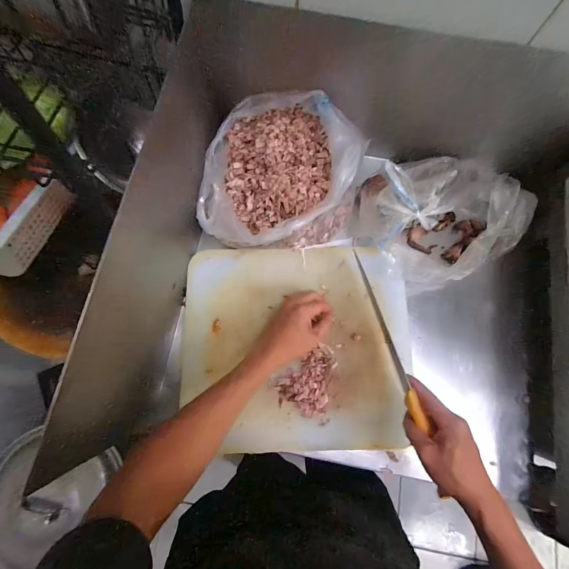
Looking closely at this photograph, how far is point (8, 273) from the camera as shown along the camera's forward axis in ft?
1.36

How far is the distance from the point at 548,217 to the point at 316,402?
510mm

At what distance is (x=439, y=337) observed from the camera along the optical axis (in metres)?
0.53

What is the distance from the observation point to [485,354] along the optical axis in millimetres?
515

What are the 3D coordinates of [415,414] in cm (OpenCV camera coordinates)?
(17.7, 17.5, 39.3)

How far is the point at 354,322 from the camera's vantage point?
51.5 centimetres

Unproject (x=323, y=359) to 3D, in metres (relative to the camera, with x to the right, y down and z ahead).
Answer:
(0.067, 0.127, 0.495)

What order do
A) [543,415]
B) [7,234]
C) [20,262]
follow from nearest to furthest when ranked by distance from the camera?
[7,234] → [20,262] → [543,415]

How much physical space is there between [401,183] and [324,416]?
1.335ft

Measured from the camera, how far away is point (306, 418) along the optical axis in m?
0.48

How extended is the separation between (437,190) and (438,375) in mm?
326

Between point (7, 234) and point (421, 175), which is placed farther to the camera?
point (421, 175)

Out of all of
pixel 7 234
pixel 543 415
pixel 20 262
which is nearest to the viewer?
pixel 7 234

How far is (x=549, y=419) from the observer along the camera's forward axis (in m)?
0.46

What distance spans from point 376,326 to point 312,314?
0.13 m

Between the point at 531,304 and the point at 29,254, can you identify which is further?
the point at 531,304

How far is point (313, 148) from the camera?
1.684 ft

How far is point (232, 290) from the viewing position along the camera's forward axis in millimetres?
525

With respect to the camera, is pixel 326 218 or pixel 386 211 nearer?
pixel 386 211

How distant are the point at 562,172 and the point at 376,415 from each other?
505mm

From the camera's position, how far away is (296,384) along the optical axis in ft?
1.58

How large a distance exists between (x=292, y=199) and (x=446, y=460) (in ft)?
1.39

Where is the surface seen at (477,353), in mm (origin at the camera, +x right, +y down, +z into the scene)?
(343, 122, 518)
